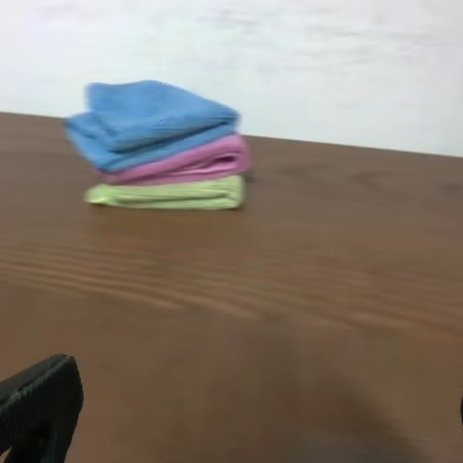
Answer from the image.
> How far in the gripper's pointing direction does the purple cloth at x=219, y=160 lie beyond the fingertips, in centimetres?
Around 36.9 cm
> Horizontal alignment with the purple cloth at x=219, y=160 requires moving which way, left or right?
Left
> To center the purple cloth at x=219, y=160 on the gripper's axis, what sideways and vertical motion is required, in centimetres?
5.5 cm left, 5.7 cm down
